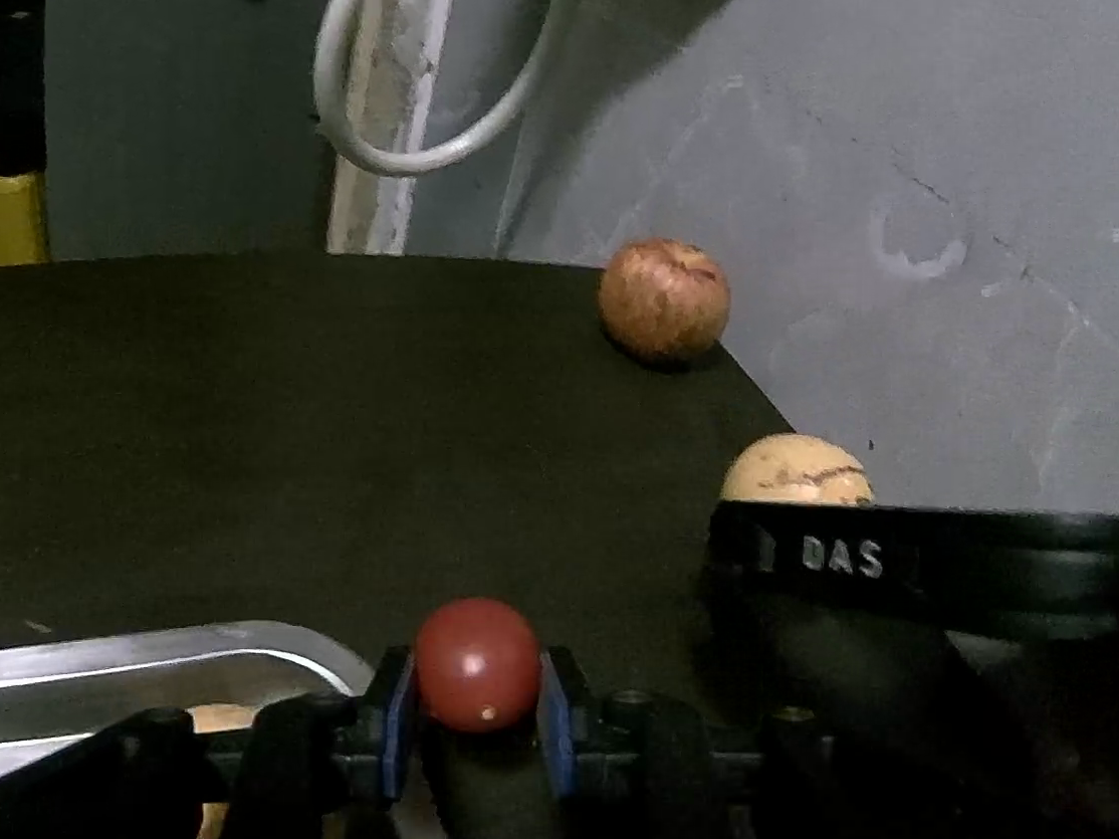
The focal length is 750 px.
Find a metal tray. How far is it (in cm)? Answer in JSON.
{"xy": [66, 657], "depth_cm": 17.3}
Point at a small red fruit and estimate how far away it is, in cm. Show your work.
Pixel: (477, 663)
Endpoints: (477, 598), (477, 733)
Size in pixels = 733 - 598 = 135 px
Real size ≈ 2.9 cm
Depth = focal length · real size / size in pixels = 750 · 2.9 / 135 = 16.1 cm
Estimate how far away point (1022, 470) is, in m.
0.239
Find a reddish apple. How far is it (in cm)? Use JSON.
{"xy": [662, 300], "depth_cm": 33.5}
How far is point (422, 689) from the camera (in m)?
0.154
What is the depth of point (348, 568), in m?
0.237
